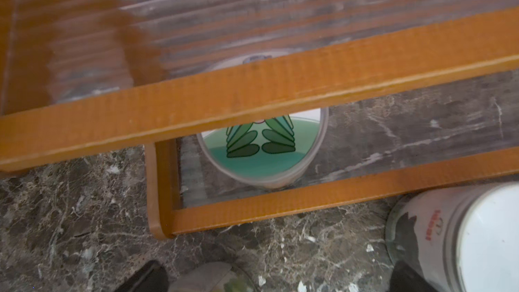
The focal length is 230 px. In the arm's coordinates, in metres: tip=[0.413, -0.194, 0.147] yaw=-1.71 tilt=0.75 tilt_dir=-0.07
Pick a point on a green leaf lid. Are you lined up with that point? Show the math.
Green leaf lid: pixel (263, 145)
Spot straight below the gripper: (284, 238)
Offset right in the picture ≈ -0.008 m
Offset up in the picture ≈ 0.058 m
Picture right, in the arm's axes = (cos(yaw), sin(yaw)) = (cos(-1.71), sin(-1.71)) = (-0.139, -0.990)
Picture up, in the arm's axes = (-sin(yaw), cos(yaw)) = (0.990, -0.139)
Move = offset right · picture right + offset up · picture up = -0.008 · (-0.139, -0.990) + 0.058 · (0.990, -0.139) = (0.059, 0.000) m
New position = tip + move = (0.413, -0.194) + (0.059, 0.000) = (0.472, -0.194) m
Length of the move = √(0.059² + 0.000²) = 0.059 m
Lined up (within 0.02 m)? 0.059 ≥ 0.02, so no
